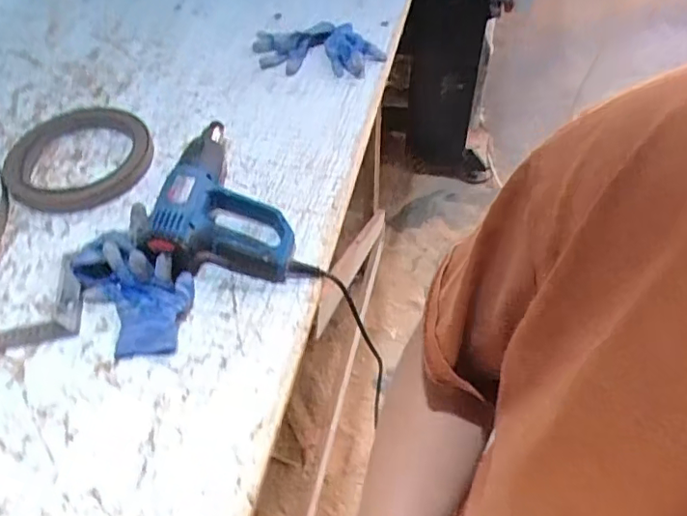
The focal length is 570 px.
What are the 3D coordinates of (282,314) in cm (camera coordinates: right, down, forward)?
(-7.4, 6.8, 68.5)

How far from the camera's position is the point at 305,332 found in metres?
0.68

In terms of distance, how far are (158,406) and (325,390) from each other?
2.193 ft

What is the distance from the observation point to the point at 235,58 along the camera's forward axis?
96.9cm

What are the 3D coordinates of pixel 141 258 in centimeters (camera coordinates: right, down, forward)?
(-24.2, 0.1, 67.8)

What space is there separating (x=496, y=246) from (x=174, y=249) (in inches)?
18.52

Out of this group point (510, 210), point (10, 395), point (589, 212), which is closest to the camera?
point (589, 212)

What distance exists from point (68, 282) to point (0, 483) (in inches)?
9.76

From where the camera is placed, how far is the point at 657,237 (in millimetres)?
204

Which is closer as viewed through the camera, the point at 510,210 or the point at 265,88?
the point at 510,210

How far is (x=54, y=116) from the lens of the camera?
94.7cm

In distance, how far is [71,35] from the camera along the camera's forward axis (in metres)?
1.10

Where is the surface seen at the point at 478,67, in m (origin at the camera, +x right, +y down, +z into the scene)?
(0.302, -0.427, 1.268)

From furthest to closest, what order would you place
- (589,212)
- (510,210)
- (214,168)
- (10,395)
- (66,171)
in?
(66,171) → (214,168) → (10,395) → (510,210) → (589,212)

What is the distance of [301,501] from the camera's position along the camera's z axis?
46.10 inches

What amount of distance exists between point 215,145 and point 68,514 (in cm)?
49.1

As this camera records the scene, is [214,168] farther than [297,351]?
Yes

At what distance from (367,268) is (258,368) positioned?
70.2 centimetres

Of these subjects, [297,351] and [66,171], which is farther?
[66,171]

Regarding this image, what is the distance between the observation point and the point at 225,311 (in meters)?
0.69

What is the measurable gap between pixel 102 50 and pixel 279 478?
2.987 feet

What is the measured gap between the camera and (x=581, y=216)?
23.5 cm

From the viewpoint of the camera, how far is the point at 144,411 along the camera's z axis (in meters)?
0.62
